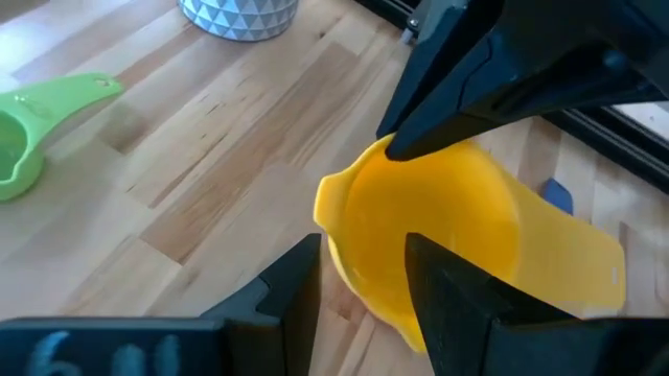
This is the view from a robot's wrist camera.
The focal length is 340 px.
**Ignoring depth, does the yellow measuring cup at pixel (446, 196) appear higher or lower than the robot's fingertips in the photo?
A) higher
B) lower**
A

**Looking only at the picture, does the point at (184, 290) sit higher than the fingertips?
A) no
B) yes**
A

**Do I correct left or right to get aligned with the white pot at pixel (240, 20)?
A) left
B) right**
A

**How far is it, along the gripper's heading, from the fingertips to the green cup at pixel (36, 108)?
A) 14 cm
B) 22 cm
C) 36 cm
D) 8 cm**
A

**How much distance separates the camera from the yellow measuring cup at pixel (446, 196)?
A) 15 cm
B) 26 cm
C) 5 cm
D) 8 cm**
A

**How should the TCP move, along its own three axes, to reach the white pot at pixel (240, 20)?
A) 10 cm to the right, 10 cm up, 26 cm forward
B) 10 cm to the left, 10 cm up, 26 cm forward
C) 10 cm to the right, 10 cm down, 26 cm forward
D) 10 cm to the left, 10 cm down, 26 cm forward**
B

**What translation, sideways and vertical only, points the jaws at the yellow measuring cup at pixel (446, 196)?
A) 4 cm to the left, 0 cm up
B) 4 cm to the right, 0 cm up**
B

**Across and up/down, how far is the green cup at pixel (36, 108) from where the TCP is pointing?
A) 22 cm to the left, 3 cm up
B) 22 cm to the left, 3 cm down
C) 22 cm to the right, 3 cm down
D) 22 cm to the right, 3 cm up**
A

